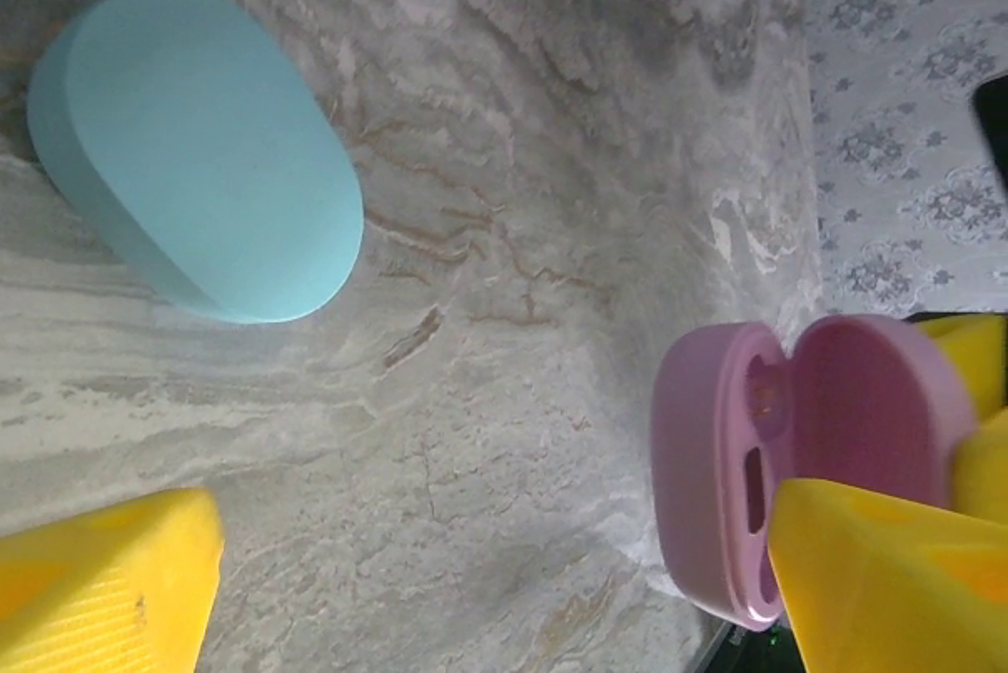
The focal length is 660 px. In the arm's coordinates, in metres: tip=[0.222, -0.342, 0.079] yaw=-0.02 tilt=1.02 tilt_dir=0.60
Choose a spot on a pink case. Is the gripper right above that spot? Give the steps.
Pink case: pixel (865, 409)
Spot straight below the gripper: (238, 460)
Offset right in the picture ≈ 0.061 m
Offset up in the picture ≈ 0.012 m
Picture right, in the arm's axes = (cos(yaw), sin(yaw)) = (cos(-0.02), sin(-0.02)) = (1.000, -0.020)
Picture up, in the arm's axes = (-sin(yaw), cos(yaw)) = (0.020, 1.000)
Move = offset right · picture right + offset up · picture up = 0.061 · (1.000, -0.020) + 0.012 · (0.020, 1.000) = (0.061, 0.011) m
New position = tip + move = (0.222, -0.342) + (0.061, 0.011) = (0.283, -0.331) m
Distance to move = √(0.061² + 0.011²) = 0.062 m
Lined up (within 0.02 m)? 0.062 ≥ 0.02, so no
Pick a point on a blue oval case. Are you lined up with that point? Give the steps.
Blue oval case: pixel (182, 134)
Spot straight below the gripper: (238, 460)
Offset right in the picture ≈ -0.027 m
Offset up in the picture ≈ 0.056 m
Picture right, in the arm's axes = (cos(yaw), sin(yaw)) = (cos(-0.02), sin(-0.02)) = (1.000, -0.020)
Picture up, in the arm's axes = (-sin(yaw), cos(yaw)) = (0.020, 1.000)
Move = offset right · picture right + offset up · picture up = -0.027 · (1.000, -0.020) + 0.056 · (0.020, 1.000) = (-0.026, 0.057) m
New position = tip + move = (0.222, -0.342) + (-0.026, 0.057) = (0.196, -0.285) m
Distance to move = √((-0.026)² + 0.057²) = 0.063 m
Lined up (within 0.02 m)? 0.063 ≥ 0.02, so no
